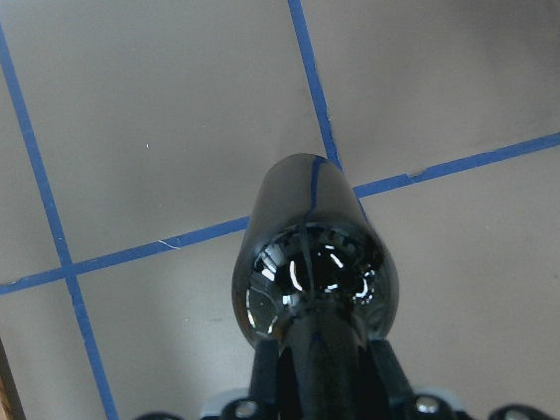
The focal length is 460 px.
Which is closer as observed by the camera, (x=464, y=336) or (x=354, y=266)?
(x=354, y=266)

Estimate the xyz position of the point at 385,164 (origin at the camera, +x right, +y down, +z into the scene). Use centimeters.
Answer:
(8.7, -3.7, 37.6)

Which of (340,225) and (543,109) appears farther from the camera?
(543,109)

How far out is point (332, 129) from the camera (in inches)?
14.78

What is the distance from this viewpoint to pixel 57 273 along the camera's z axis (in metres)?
0.400

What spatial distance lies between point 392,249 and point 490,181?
0.316 feet

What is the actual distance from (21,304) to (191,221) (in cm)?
16.6

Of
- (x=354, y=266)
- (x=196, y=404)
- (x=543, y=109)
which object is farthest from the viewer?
(x=196, y=404)

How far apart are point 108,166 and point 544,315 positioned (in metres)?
0.384

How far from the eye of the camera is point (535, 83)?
14.32 inches

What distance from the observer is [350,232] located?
18.6 centimetres

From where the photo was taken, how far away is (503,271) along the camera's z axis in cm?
38.0

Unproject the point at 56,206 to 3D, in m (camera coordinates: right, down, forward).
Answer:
(-0.190, -0.003, 0.395)

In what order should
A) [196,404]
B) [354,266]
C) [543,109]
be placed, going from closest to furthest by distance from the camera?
[354,266] < [543,109] < [196,404]

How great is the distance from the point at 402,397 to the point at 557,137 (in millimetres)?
331

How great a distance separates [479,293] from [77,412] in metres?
0.360

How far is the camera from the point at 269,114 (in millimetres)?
377

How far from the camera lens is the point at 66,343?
0.406 meters

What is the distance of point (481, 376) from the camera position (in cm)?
38.9

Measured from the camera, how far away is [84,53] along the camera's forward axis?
14.97 inches

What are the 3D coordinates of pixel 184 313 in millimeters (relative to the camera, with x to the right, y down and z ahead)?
(-82, 88, 398)

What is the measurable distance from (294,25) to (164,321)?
27.0 centimetres
